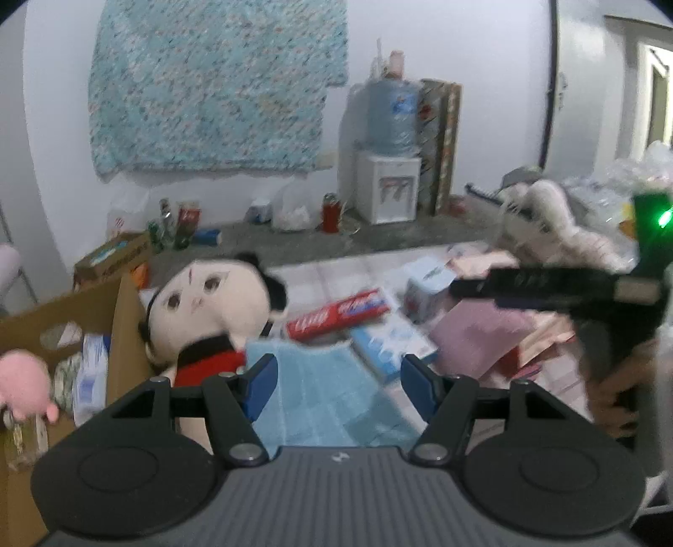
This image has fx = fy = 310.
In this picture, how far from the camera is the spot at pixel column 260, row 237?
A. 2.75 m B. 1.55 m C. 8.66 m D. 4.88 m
B. 1.55 m

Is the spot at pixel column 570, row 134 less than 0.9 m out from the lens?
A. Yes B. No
B. No

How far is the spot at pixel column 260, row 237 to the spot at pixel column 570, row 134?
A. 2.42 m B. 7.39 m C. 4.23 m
A. 2.42 m

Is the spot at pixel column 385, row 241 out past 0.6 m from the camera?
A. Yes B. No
A. Yes

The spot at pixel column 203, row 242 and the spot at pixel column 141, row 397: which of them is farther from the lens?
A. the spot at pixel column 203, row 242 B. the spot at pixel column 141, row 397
A. the spot at pixel column 203, row 242

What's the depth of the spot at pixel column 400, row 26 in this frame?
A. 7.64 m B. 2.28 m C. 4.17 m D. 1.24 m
D. 1.24 m

